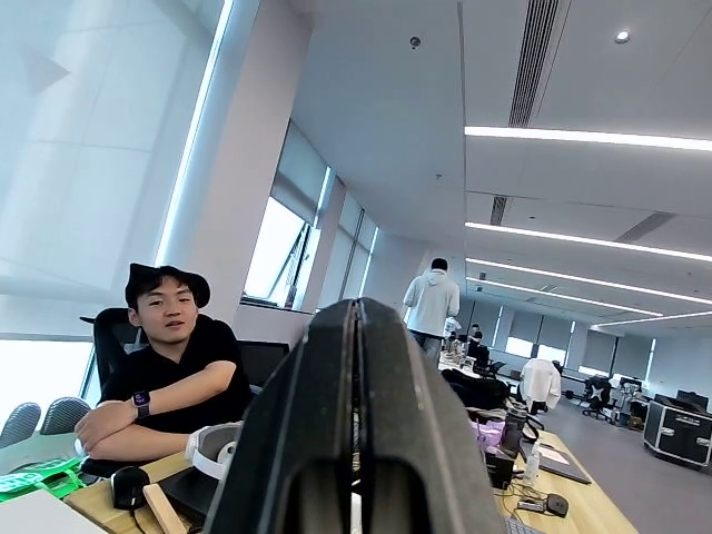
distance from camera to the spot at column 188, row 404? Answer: 94.1 centimeters
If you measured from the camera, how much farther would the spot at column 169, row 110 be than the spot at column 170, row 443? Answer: 84.7 centimeters
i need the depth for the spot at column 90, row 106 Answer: 134.9 centimeters
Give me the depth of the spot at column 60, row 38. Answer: 119.2 centimeters
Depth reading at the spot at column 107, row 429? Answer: 77.3 centimeters
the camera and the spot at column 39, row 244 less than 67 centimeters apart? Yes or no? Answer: no
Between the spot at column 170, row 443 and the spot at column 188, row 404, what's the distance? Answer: 13.6 centimeters
